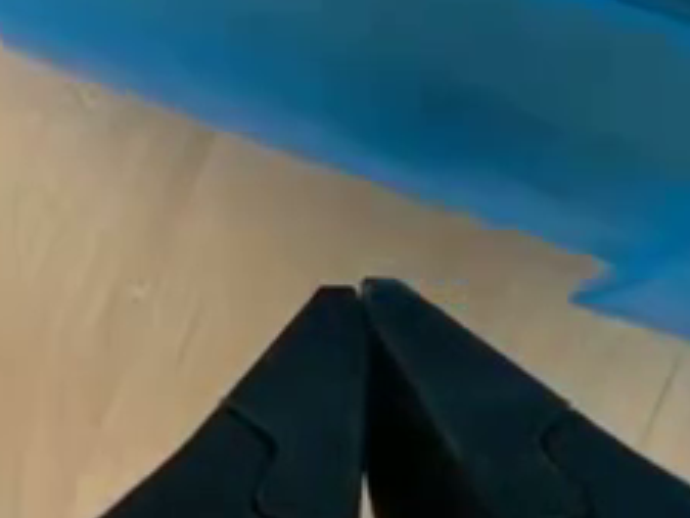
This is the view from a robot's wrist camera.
Question: How far off is the point at (x=384, y=19) from whoever took this picture in inches? Answer in a sentence.
Answer: It's 4.6 in away.

Question: dist the point at (x=332, y=399) to the point at (x=179, y=176) in inches? Answer in a sentence.
Answer: That's roughly 2.7 in.

Question: Between the point at (x=366, y=381) and the point at (x=587, y=320), how far is it in inches? Answer in a sentence.
Answer: It's about 2.7 in.

Question: Say how much deeper the point at (x=145, y=430) sits than the point at (x=624, y=467). (in inches) Tell me briefly.
Answer: By about 2.7 in.

Question: Need to know how much deeper the point at (x=179, y=176) is than the point at (x=366, y=381). (in inches) Answer in a sentence.
Answer: It's 2.0 in farther away.

Question: Which is nearer to us in this shot, the point at (x=587, y=320) or the point at (x=332, y=399)? Answer in a sentence.
Answer: The point at (x=332, y=399) is the nearer one.

Question: I want to know how far the point at (x=384, y=19) is from the point at (x=145, y=430). (in inches) Tell me briefly.
Answer: About 2.5 in.

